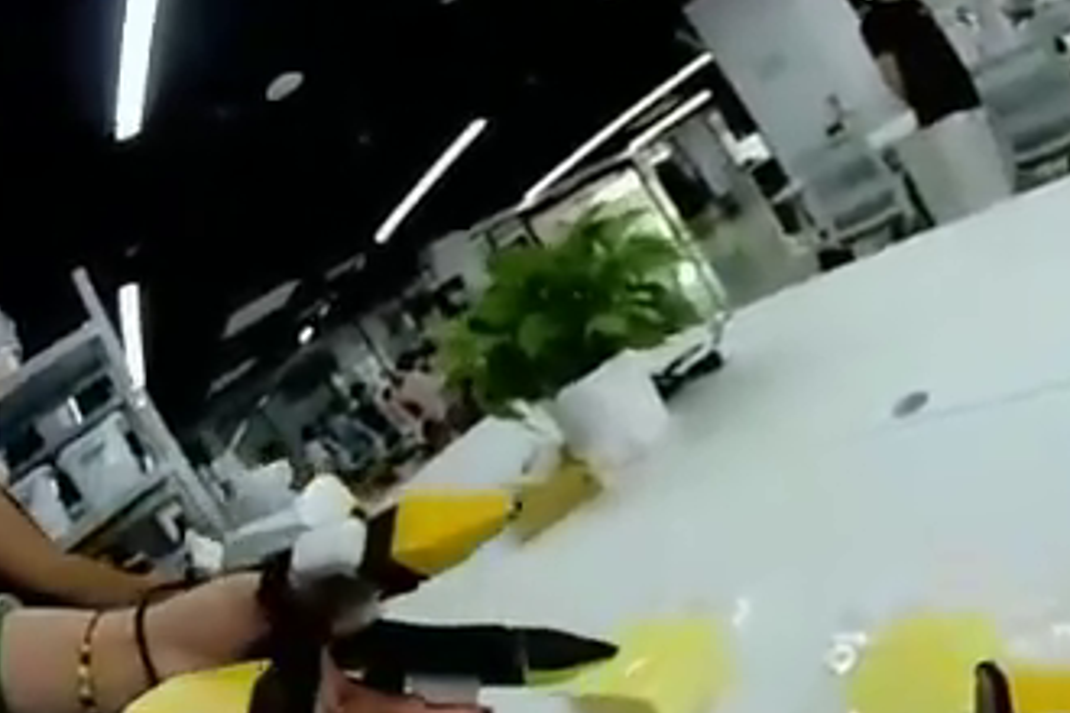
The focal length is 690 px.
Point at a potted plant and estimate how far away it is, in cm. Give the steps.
Location: (565, 312)
Endpoints: (541, 405), (637, 214)
Size in pixels = √((637 - 541)² + (405 - 214)²) = 214 px
True size ≈ 28.9 cm
Distance = focal length × true size / size in pixels = 690 × 28.9 / 214 = 93.2 cm
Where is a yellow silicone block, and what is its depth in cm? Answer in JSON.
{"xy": [650, 695], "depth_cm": 35.4}
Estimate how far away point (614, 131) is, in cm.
533.0
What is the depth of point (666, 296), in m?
0.92
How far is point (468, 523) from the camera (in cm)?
23.6
